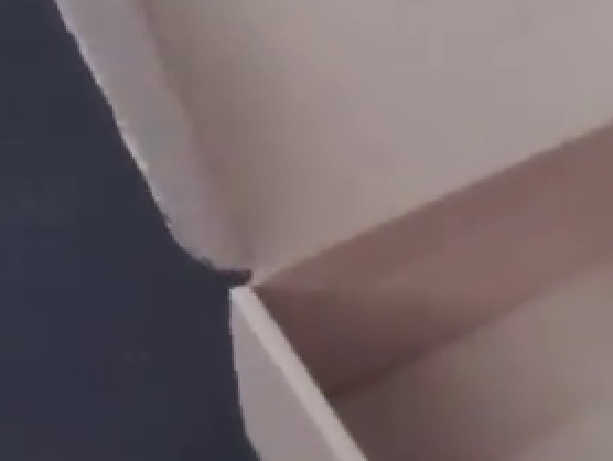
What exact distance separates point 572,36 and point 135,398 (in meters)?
0.193

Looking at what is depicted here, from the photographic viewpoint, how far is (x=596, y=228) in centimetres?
43.0

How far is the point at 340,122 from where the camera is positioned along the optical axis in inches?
13.96

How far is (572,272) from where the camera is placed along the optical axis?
447 millimetres

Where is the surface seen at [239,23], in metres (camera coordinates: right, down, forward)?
(-0.020, -0.060, 0.350)

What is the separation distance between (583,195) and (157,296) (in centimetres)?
15.8

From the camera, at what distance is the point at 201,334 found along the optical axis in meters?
0.436

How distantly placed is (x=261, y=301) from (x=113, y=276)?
119 millimetres

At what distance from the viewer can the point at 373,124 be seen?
14.08 inches

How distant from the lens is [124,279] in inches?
17.78

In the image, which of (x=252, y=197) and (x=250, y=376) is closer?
(x=252, y=197)

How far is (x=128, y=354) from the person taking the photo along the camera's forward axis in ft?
1.414

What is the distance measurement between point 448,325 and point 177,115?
0.147 metres

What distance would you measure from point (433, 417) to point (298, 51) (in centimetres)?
14.0

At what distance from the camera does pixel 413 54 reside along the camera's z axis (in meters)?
0.364

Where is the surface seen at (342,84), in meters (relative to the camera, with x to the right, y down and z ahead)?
(0.011, -0.043, 0.357)

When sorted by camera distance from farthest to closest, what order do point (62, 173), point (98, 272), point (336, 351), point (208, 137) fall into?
point (62, 173)
point (98, 272)
point (336, 351)
point (208, 137)

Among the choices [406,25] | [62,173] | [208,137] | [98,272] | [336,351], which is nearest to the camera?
[208,137]

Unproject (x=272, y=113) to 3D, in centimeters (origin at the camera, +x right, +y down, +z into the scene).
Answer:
(-1.0, -3.4, 34.9)

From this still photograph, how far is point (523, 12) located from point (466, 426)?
14.3 cm

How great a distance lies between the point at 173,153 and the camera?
0.296m

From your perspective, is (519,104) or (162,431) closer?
(519,104)

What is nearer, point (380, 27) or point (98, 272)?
point (380, 27)
